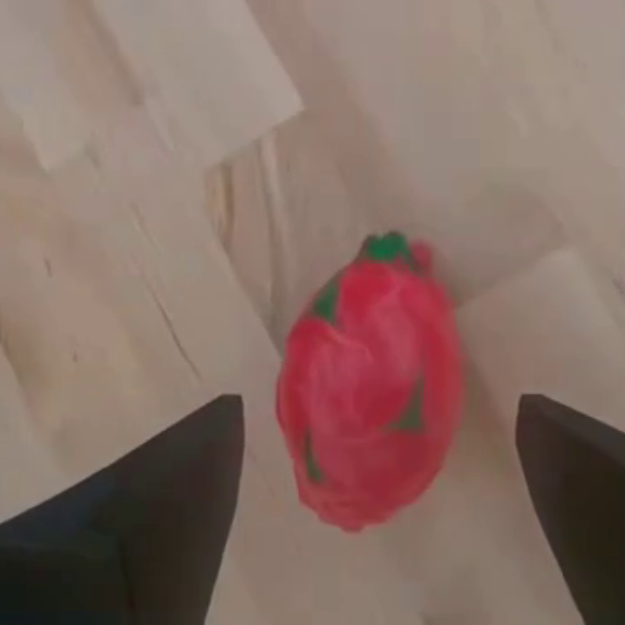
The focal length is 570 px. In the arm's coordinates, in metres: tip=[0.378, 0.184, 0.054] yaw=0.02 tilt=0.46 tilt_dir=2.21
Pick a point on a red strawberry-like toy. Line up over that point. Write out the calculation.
Red strawberry-like toy: at (372, 375)
Spot straight below the gripper: (400, 406)
Error right in the picture ≈ -0.006 m
Error up in the picture ≈ 0.006 m
Picture right, in the arm's axes = (cos(yaw), sin(yaw)) = (cos(0.02), sin(0.02)) = (1.000, 0.020)
Picture up, in the arm's axes = (-sin(yaw), cos(yaw)) = (-0.020, 1.000)
Move = error right · picture right + error up · picture up = -0.006 · (1.000, 0.020) + 0.006 · (-0.020, 1.000) = (-0.006, 0.006) m
New position = tip + move = (0.378, 0.184) + (-0.006, 0.006) = (0.372, 0.190) m
Distance to move = √((-0.006)² + 0.006²) = 0.008 m
Lined up to begin with (within 0.02 m)? 0.008 < 0.02, so yes
